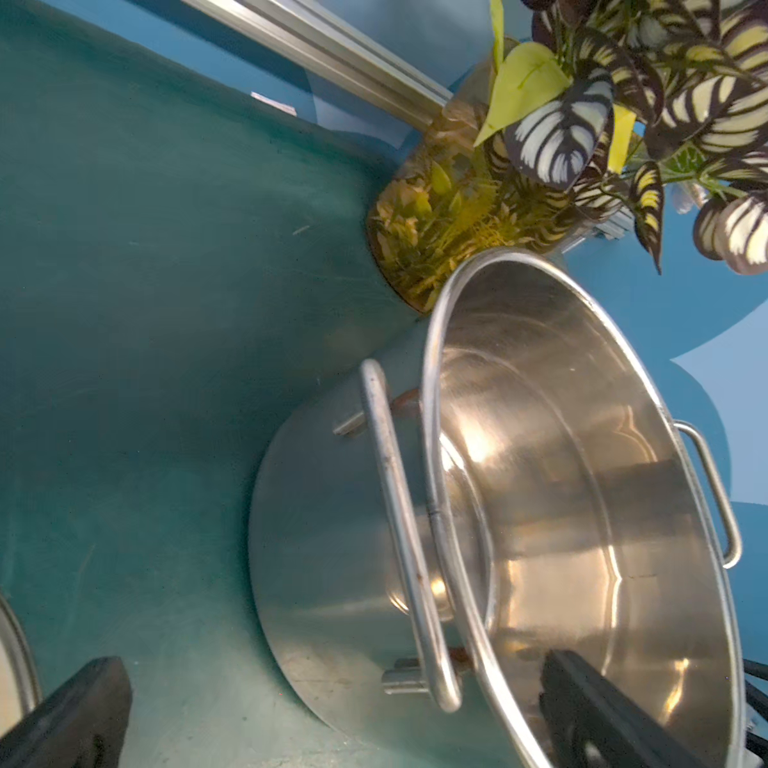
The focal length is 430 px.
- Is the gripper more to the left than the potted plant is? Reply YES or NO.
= YES.
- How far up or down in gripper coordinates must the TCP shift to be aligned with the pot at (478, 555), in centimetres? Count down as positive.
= +19.3
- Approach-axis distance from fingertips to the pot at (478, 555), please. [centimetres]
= 21.6
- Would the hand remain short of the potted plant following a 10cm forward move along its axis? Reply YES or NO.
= YES.
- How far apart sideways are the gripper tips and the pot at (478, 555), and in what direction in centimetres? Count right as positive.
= +12.2
